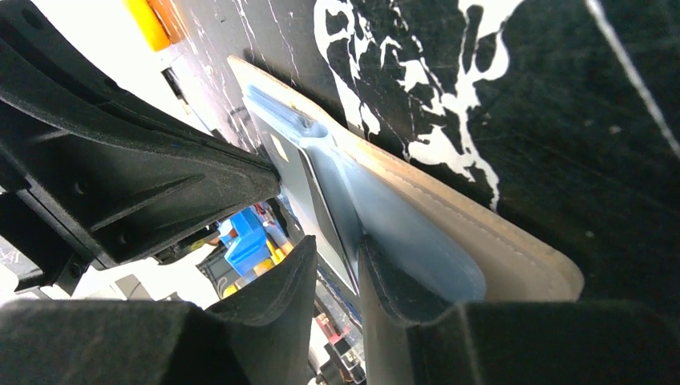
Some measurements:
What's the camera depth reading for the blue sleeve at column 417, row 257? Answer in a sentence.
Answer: The blue sleeve at column 417, row 257 sits 10.5cm from the camera.
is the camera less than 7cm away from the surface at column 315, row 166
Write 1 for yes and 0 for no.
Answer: 0
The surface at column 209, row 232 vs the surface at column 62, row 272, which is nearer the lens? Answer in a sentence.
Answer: When the surface at column 209, row 232 and the surface at column 62, row 272 are compared by distance to the camera, the closer is the surface at column 62, row 272.
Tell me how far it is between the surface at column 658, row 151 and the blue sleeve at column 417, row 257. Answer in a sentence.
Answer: The real-world distance between the surface at column 658, row 151 and the blue sleeve at column 417, row 257 is approximately 7.2cm.
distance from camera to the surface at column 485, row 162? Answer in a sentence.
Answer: The range from the camera to the surface at column 485, row 162 is 6.3cm.
